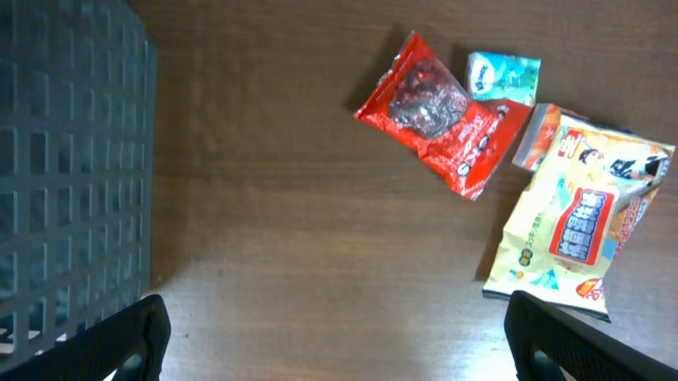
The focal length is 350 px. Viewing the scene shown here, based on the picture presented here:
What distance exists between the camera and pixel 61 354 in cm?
6.5

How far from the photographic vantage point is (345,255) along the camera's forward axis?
16.31 inches

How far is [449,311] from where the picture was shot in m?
0.42

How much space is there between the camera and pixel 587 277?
0.37 meters

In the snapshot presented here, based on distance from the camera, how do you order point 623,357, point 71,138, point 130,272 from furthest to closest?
1. point 130,272
2. point 71,138
3. point 623,357

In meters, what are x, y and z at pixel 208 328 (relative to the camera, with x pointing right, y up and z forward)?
(-0.162, -0.168, 0.418)

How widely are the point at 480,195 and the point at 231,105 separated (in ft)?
1.03

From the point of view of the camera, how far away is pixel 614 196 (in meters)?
0.37

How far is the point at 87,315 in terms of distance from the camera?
0.932 ft

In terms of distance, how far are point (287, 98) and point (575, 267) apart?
14.63 inches

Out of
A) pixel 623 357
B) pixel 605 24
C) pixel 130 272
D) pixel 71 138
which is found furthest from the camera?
pixel 605 24

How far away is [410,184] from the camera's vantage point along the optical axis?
1.344 feet

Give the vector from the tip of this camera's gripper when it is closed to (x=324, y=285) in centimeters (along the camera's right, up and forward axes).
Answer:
(-1.9, -8.0, 32.1)

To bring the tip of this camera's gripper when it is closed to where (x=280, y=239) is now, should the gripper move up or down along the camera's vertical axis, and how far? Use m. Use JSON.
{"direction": "down", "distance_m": 0.024}

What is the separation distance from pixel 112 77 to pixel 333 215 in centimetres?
25.7

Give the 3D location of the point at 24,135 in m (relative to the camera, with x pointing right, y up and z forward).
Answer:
(-0.191, 0.034, 0.206)

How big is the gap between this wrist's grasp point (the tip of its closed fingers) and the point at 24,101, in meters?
0.23

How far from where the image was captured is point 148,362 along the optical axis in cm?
8.8

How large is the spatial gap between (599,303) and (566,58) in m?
0.28

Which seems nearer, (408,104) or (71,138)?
(71,138)

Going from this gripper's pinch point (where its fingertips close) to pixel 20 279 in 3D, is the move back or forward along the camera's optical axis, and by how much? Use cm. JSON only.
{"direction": "forward", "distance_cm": 11.6}

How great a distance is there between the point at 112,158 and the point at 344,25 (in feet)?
0.92

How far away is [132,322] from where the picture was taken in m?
0.08

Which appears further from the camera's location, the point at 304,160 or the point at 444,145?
the point at 304,160

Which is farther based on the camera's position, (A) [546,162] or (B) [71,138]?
(A) [546,162]

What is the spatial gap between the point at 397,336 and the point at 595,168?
29.1 centimetres

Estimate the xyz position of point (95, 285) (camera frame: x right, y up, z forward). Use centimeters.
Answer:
(-21.4, -8.2, 29.7)
